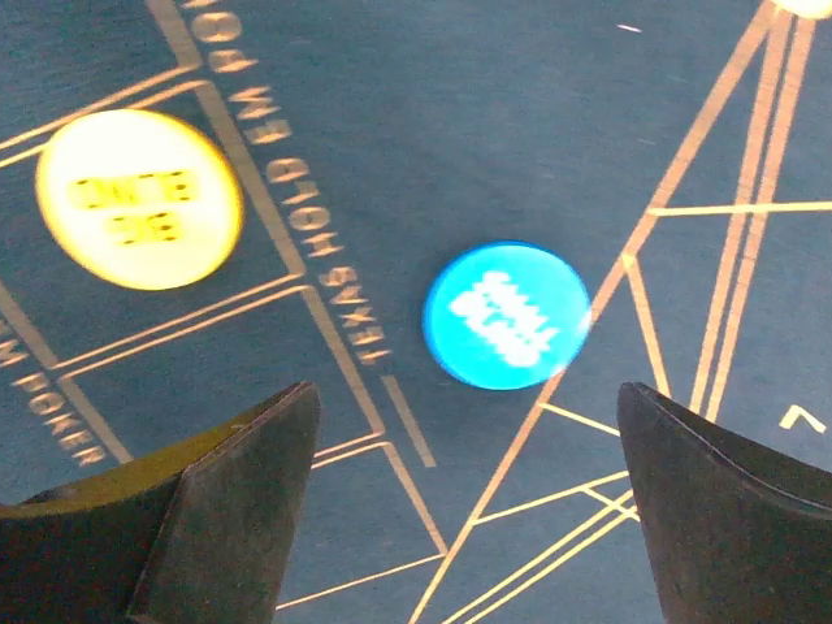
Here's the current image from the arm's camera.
If you scanned the image starting at its right edge, which would you reach last, the yellow disc at (138,189) or the blue small-blind disc at (506,308)?
Options: the blue small-blind disc | the yellow disc
Answer: the yellow disc
If something were placed exactly halfway between the blue small-blind disc at (506,308) and the yellow disc at (138,189), would it appear to the left of the blue small-blind disc at (506,308)?
Options: yes | no
Answer: yes
Scanning upward from the bottom edge of the image, which of the blue small-blind disc at (506,308) or the yellow disc at (138,189) do you hit last?
Options: the yellow disc | the blue small-blind disc
Answer: the yellow disc
